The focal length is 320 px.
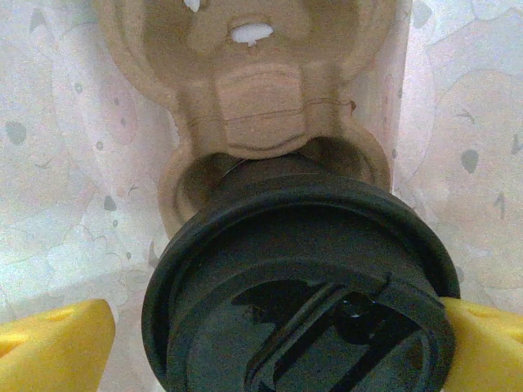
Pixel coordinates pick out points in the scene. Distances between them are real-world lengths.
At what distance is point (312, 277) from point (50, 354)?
5.9 cm

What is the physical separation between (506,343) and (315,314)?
0.126ft

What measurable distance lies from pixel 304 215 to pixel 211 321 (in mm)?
34

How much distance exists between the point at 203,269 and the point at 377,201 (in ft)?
0.154

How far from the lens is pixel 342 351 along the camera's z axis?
7.6 centimetres

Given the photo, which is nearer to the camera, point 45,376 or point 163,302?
point 45,376

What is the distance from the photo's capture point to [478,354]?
0.071m

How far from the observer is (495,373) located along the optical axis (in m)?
0.066

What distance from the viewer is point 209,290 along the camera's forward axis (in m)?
0.072

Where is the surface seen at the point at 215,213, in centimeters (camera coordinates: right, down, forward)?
(-1.2, 0.5, 8.2)

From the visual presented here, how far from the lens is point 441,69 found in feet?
0.397

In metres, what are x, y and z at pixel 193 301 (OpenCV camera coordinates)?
(-0.016, 0.024, 0.074)

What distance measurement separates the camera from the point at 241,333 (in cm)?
7.6

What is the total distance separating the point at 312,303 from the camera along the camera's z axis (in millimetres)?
71

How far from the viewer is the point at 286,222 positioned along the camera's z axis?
80 mm
